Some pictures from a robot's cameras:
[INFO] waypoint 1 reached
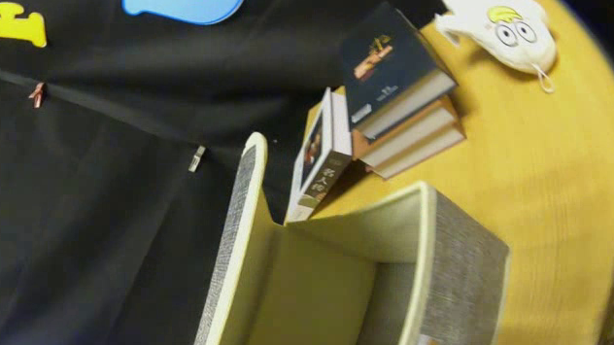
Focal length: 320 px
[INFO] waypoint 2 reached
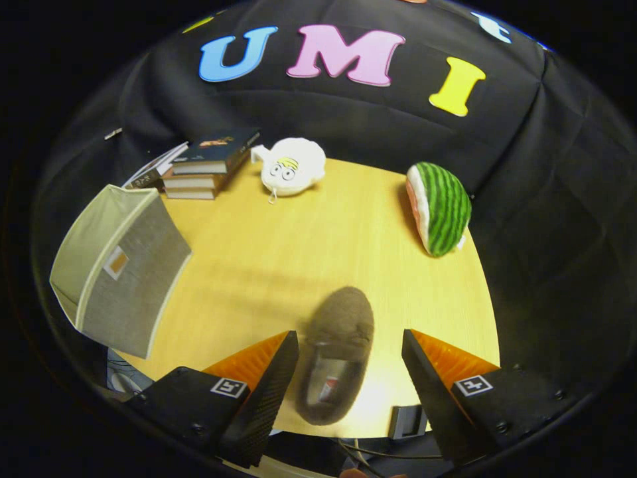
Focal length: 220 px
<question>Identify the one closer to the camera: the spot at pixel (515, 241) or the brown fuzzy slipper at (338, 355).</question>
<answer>the brown fuzzy slipper at (338, 355)</answer>
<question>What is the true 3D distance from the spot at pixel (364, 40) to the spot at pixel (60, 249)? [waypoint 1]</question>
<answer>44.0 in</answer>
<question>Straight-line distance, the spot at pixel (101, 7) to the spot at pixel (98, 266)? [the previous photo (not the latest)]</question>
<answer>38.4 in</answer>
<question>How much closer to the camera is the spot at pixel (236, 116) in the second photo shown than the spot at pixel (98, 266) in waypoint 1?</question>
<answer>6.8 in</answer>
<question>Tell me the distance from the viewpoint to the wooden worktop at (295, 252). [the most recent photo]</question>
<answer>16.3 in</answer>
